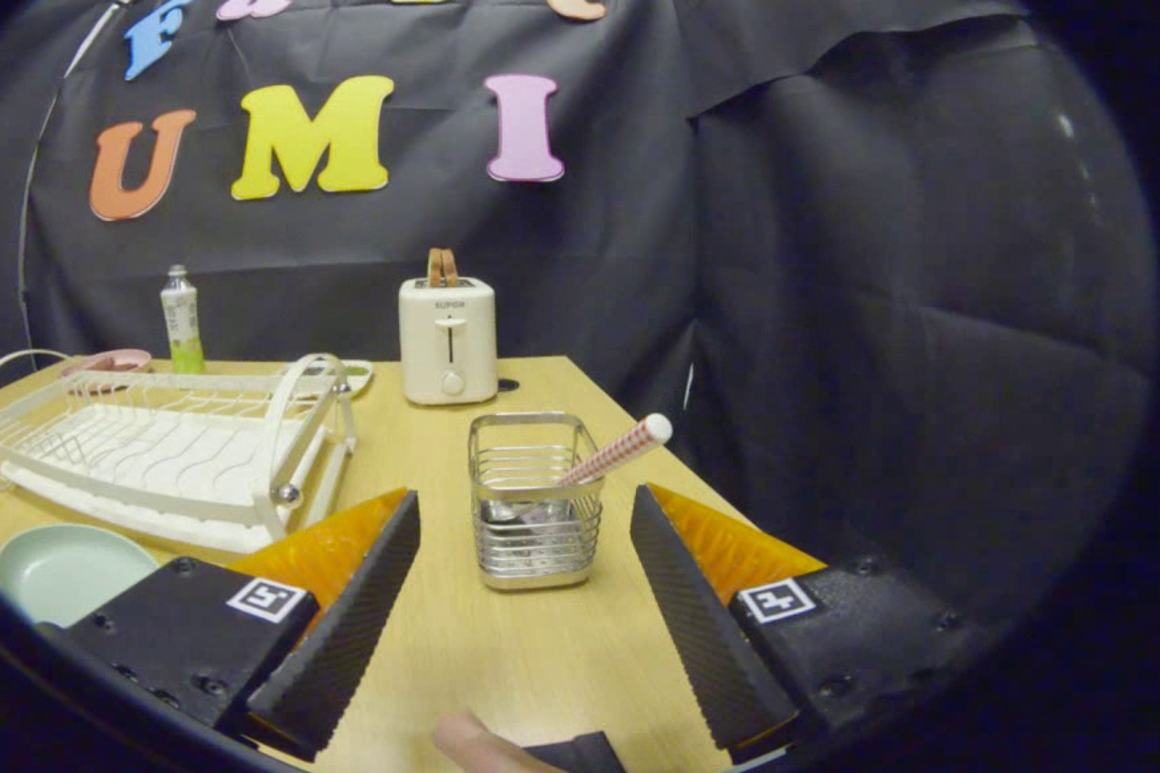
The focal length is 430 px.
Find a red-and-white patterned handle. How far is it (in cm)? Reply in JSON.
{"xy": [616, 451], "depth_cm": 18.8}
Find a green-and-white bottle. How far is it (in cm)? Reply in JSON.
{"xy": [180, 321], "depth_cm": 50.5}
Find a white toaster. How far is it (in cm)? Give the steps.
Location: (448, 339)
Edge pixels: (400, 342), (495, 338)
Size in pixels = √((495 - 400)² + (342 - 338)²) = 95 px
Actual size ≈ 12.1 cm
Depth = focal length × actual size / size in pixels = 430 × 12.1 / 95 = 54.8 cm
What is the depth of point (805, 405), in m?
0.599
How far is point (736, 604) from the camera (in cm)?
6.3
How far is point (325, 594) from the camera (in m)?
0.072
